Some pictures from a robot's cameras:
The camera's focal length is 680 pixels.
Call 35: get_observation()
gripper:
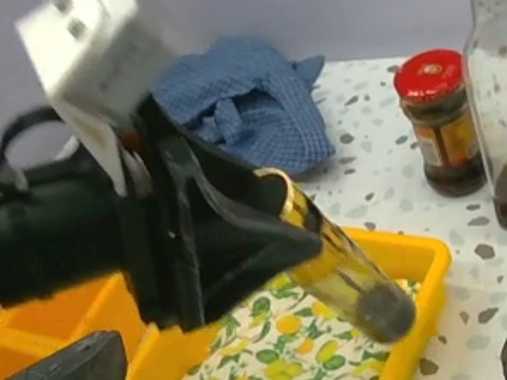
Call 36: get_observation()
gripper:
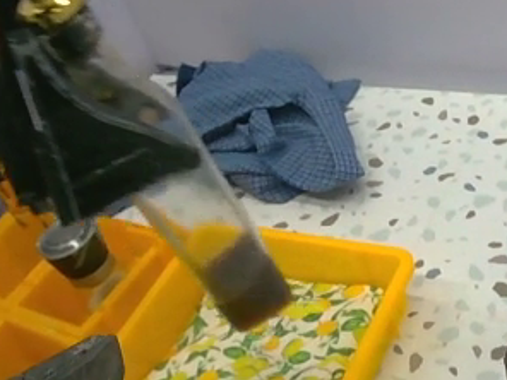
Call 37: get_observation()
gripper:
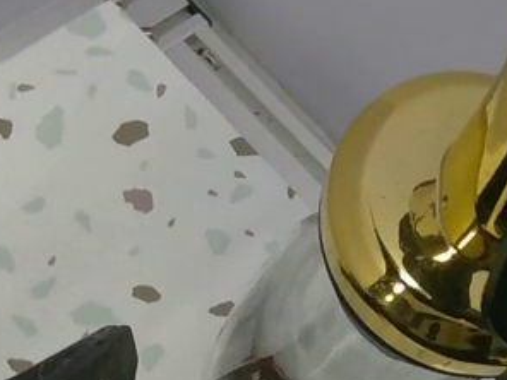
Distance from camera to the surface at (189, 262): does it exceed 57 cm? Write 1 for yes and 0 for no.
0
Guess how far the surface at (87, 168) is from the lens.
The surface at (87, 168) sits about 36.1 cm away.
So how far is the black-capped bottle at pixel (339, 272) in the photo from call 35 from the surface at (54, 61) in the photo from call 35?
About 20.2 cm apart.
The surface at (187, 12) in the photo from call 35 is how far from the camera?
Maybe 104.3 cm.
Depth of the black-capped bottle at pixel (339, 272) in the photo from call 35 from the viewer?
37.4 cm, roughly.
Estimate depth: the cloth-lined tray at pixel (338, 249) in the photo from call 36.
63.6 cm or so.
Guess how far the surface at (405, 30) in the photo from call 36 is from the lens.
Close to 88.9 cm.
